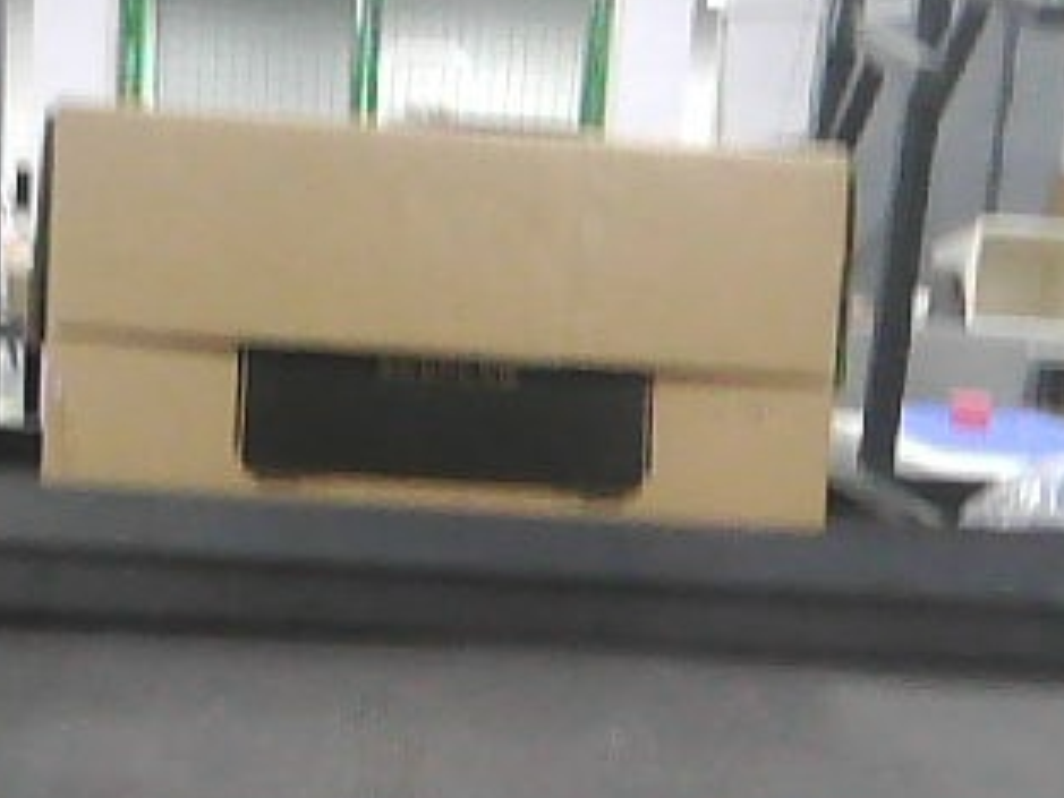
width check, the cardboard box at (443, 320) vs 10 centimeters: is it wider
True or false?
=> True.
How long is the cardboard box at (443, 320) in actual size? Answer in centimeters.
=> 45.9
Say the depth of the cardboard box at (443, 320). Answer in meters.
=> 0.945
